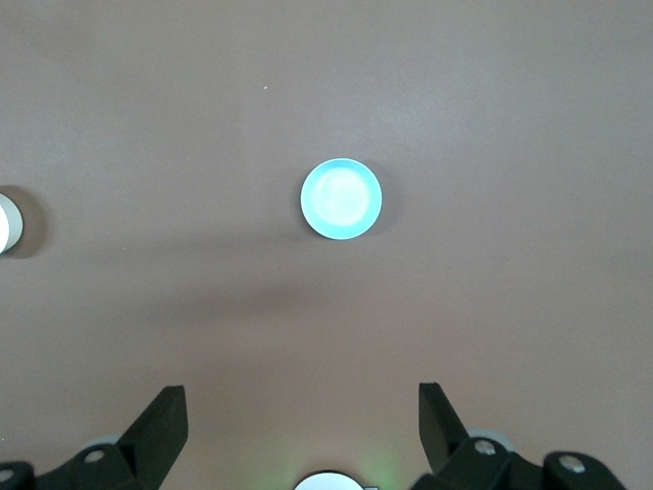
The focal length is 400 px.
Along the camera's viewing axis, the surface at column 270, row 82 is 59.3 cm out.
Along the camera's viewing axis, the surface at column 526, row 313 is 65.8 cm out.
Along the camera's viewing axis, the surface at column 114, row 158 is 61.7 cm out.
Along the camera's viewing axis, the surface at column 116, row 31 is 58.1 cm out.
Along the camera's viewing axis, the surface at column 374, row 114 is 60.0 cm out.
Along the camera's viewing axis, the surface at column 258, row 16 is 57.5 cm out.
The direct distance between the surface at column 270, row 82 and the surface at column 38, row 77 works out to 35.5 cm.
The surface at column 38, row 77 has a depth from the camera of 59.5 cm.
